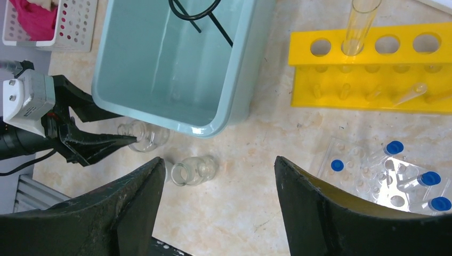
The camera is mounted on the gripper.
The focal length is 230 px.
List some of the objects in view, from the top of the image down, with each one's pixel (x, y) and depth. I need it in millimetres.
- clear test tube: [363, 13], 161 mm
- black ring stand: [184, 16], 286 mm
- pink cloth: [39, 23], 497 mm
- white plastic basket: [74, 26], 494 mm
- light blue plastic bin: [153, 66], 407 mm
- yellow test tube rack: [408, 69], 288 mm
- clear test tube: [419, 89], 222 mm
- clear glass cup: [192, 171], 340 mm
- clear test tube: [430, 178], 222 mm
- clear test tube: [428, 207], 285 mm

